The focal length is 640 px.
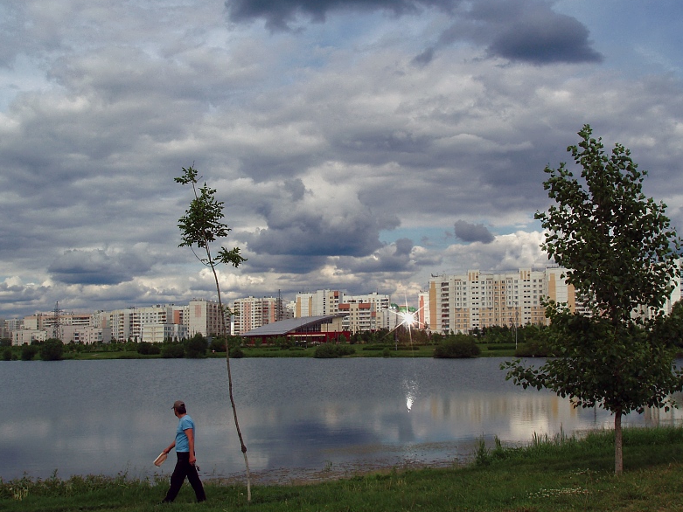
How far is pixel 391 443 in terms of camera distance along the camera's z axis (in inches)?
1030

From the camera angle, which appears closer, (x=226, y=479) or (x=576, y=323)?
(x=576, y=323)

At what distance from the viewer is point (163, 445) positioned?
2722 cm

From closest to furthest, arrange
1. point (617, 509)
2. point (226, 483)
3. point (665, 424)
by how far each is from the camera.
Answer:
point (617, 509) < point (226, 483) < point (665, 424)

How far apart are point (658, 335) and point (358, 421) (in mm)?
21384

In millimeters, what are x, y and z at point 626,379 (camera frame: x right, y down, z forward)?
(5680, 2467, 12962)

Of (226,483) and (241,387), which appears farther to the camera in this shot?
(241,387)

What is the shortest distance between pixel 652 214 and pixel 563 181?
187 centimetres

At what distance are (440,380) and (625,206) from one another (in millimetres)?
48648

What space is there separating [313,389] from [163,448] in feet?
91.9

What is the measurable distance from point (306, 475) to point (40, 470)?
986 centimetres

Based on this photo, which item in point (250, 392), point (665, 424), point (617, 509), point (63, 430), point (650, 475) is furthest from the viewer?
point (250, 392)

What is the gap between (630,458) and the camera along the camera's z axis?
15.6 metres

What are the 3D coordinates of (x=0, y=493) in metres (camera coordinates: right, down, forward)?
(-8.21, 5.72, 15.48)

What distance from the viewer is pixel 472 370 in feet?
243

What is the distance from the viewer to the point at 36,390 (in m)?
59.6

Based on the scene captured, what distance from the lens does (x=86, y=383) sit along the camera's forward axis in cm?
6731

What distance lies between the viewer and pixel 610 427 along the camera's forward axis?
88.9 feet

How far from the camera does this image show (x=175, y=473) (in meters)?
13.0

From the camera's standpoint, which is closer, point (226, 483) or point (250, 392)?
point (226, 483)

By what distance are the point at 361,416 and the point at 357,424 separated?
3174mm

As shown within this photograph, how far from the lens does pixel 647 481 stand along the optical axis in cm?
1187

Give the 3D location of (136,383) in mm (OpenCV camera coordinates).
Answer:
(-20717, 12881, 65134)
